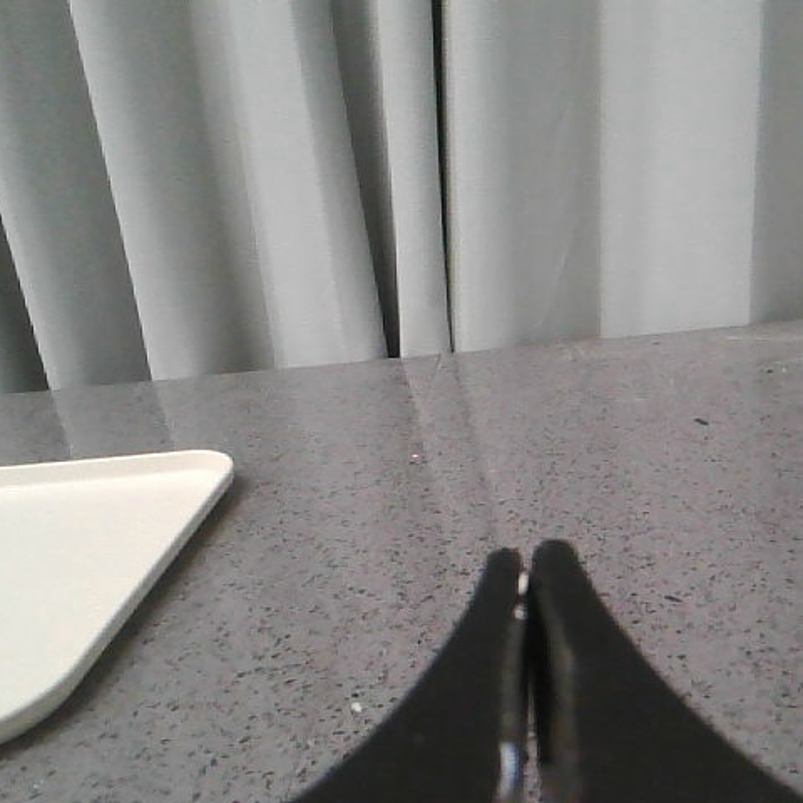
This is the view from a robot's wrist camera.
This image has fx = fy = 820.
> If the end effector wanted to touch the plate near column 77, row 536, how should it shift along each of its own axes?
Go 8.6 inches left, 5.4 inches down and 9.7 inches forward.
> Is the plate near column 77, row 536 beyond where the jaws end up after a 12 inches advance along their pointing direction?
no
